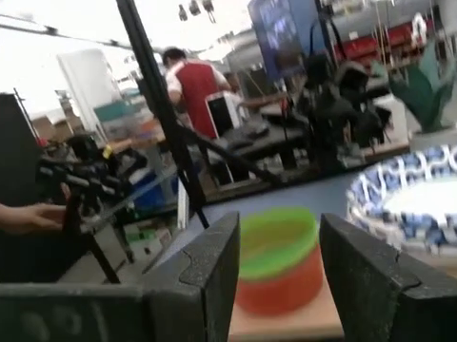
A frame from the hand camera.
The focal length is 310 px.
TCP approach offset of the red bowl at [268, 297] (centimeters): 13.7
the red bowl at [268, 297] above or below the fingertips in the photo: below
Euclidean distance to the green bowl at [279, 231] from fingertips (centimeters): 28.2
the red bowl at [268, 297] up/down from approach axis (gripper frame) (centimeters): down by 16.0
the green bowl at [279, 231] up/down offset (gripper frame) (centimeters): down by 14.9
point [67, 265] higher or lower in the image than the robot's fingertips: lower
